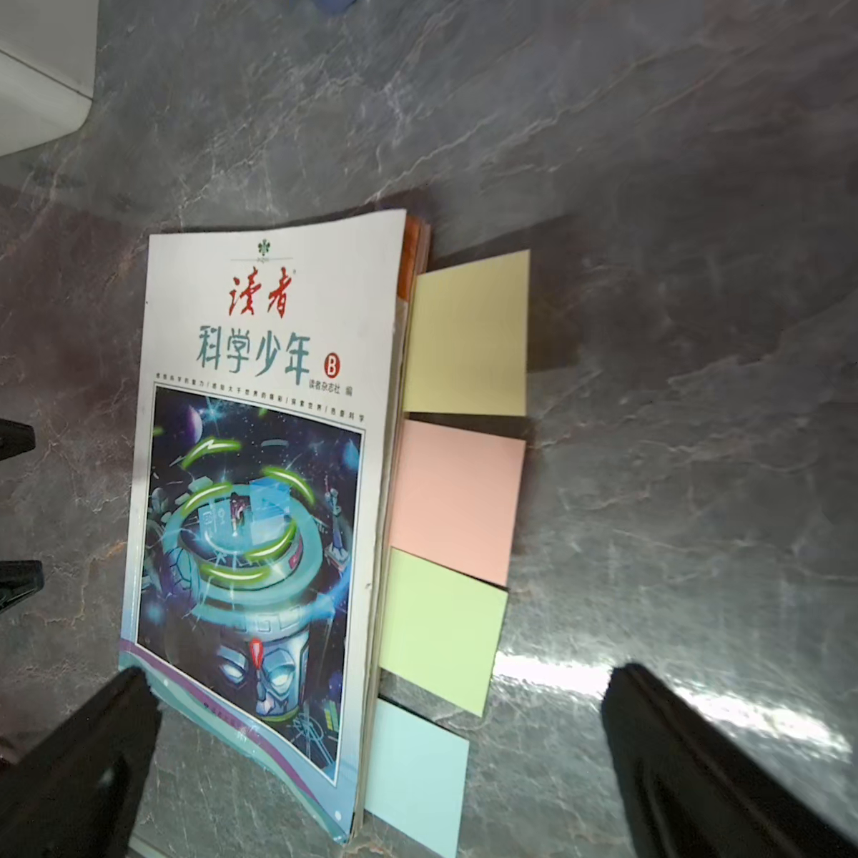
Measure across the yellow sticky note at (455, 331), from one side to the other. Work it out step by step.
True span: about 4.9 cm
Edges: (410, 331), (527, 333)
Apparent span = sqrt((527 - 410)^2 + (333 - 331)^2) = 117 px
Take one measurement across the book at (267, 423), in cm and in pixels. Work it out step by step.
True span: about 26.4 cm
Edges: (230, 746), (291, 227)
Apparent span = sqrt((291 - 230)^2 + (746 - 227)^2) = 523 px
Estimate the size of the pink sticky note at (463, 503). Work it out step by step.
True span: about 5.2 cm
Edges: (393, 494), (515, 511)
Apparent span = sqrt((515 - 393)^2 + (511 - 494)^2) = 123 px
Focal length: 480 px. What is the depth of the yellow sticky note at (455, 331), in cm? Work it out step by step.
Distance = focal length * true span / apparent span = 480 * 4.9 / 117 = 20.1 cm
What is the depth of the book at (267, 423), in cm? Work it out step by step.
Distance = focal length * true span / apparent span = 480 * 26.4 / 523 = 24.2 cm
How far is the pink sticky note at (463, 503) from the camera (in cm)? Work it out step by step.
Distance = focal length * true span / apparent span = 480 * 5.2 / 123 = 20.3 cm
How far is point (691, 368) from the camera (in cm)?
16.0
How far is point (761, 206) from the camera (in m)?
0.150
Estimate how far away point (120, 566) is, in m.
0.334
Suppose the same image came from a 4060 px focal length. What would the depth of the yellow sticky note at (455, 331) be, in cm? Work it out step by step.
Distance = focal length * true span / apparent span = 4060 * 4.9 / 117 = 170.0 cm
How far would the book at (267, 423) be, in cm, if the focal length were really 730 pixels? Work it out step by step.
Distance = focal length * true span / apparent span = 730 * 26.4 / 523 = 36.8 cm
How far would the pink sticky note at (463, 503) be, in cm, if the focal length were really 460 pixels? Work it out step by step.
Distance = focal length * true span / apparent span = 460 * 5.2 / 123 = 19.4 cm
